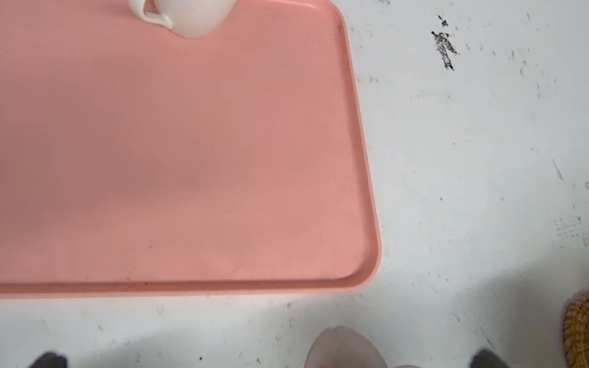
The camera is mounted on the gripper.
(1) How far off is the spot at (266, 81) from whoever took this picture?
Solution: approx. 410 mm
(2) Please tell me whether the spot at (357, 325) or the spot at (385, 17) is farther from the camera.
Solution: the spot at (385, 17)
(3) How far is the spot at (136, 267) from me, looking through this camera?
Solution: approx. 327 mm
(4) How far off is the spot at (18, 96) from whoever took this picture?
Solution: approx. 334 mm
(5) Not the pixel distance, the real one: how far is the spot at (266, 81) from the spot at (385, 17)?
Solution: approx. 169 mm
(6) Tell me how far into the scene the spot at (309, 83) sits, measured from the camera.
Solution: approx. 424 mm
